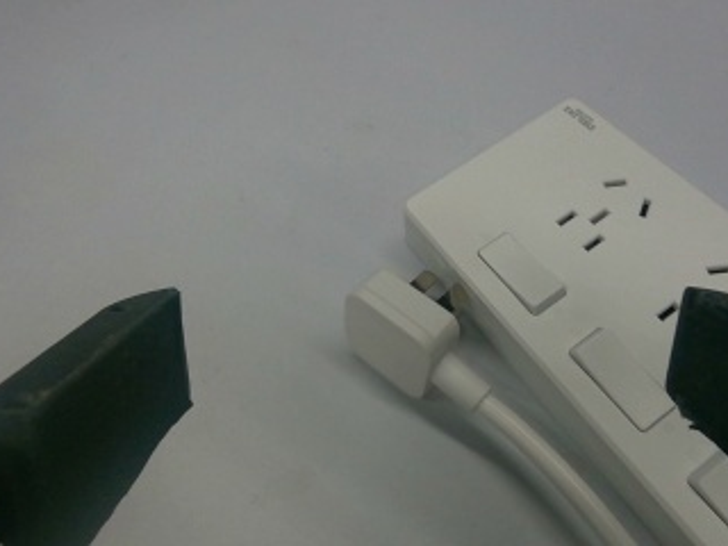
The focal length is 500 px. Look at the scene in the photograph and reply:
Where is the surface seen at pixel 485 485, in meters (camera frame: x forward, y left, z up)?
(0.158, -0.039, -0.069)

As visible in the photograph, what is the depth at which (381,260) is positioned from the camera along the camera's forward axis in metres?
0.203

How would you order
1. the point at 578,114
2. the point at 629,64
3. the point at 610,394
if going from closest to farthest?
the point at 610,394
the point at 578,114
the point at 629,64

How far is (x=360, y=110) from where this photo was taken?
0.245 metres

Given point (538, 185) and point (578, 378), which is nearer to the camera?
point (578, 378)

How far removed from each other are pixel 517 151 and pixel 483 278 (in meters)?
0.057

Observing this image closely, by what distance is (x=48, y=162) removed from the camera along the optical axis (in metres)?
0.264

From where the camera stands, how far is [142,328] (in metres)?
0.076

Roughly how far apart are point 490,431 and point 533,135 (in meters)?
0.112

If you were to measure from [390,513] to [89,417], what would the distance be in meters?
0.118

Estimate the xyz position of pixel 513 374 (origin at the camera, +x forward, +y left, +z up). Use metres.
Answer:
(0.174, -0.053, -0.036)

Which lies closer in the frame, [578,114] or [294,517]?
[294,517]

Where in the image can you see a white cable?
[533, 444]

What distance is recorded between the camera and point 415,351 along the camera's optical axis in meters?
0.151

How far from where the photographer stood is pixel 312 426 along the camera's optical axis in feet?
0.577

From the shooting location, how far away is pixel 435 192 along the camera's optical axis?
0.610ft

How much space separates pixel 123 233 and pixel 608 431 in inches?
8.40

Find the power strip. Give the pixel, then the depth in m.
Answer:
(601, 244), 0.164 m

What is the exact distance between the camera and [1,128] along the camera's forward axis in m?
0.284
